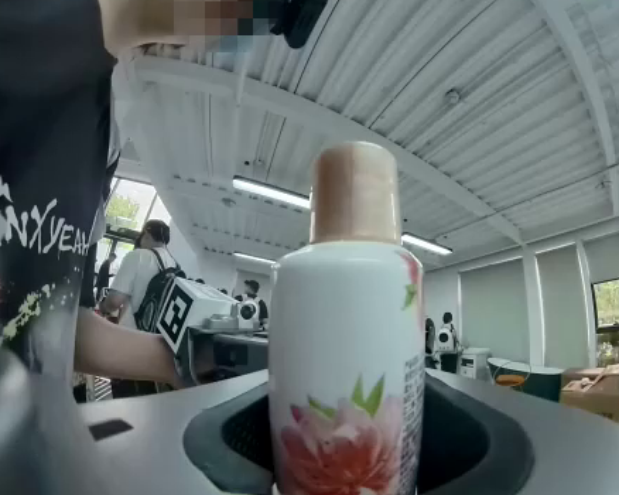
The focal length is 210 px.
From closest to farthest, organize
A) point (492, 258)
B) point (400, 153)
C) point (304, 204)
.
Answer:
point (400, 153) → point (304, 204) → point (492, 258)

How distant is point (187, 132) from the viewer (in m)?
2.28

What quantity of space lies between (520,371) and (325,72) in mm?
4269

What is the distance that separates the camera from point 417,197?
2.71 meters

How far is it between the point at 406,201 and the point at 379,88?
5.678 ft

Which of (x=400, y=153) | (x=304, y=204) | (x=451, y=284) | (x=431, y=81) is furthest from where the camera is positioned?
(x=451, y=284)

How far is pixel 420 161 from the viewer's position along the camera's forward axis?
2.05 metres

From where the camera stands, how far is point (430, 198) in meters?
2.67

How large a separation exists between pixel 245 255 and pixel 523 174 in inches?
227.38

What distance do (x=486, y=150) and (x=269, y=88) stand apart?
85.07 inches

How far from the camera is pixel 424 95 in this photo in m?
1.41

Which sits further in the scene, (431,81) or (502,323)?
(502,323)

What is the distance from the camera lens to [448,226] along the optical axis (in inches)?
126.98

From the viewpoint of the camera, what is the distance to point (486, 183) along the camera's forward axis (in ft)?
6.73

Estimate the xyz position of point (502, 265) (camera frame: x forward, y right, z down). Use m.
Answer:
(3.200, 3.865, 0.277)

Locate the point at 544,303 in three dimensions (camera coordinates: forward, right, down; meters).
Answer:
(2.169, 3.946, 0.875)

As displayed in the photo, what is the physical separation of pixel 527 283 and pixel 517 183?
2.07 metres

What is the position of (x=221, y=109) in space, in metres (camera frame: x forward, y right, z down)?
(1.958, -0.917, -1.359)

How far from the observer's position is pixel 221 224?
15.474 ft

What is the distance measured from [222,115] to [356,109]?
4.356 feet

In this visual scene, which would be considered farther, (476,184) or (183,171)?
(183,171)

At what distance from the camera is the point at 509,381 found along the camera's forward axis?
5.415 ft
